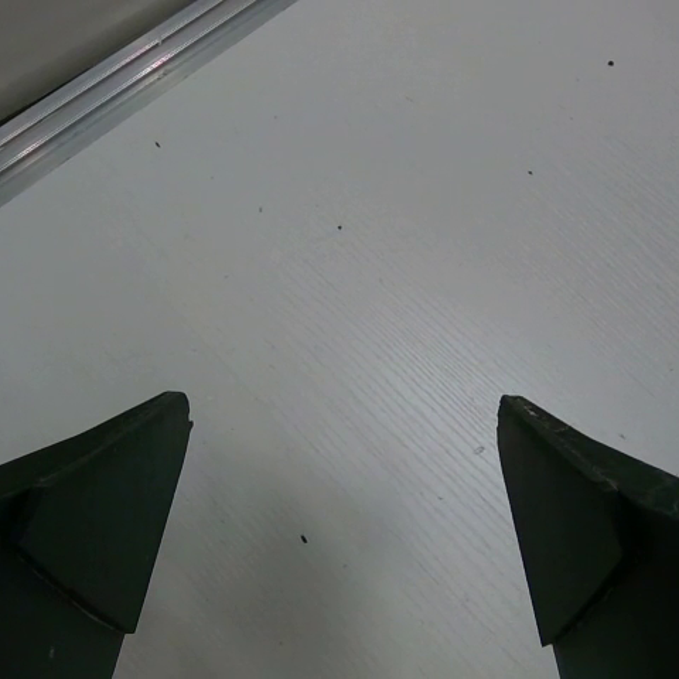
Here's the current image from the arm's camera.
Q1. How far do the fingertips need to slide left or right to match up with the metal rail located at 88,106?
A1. 154 mm left.

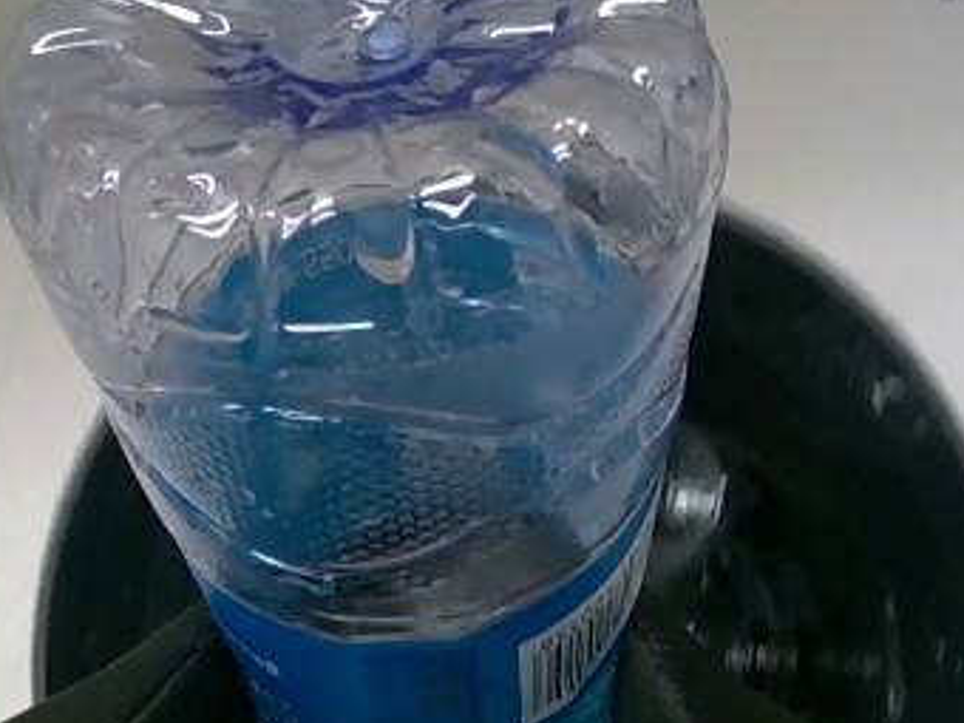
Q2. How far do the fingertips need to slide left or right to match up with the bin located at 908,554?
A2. 91 mm right.

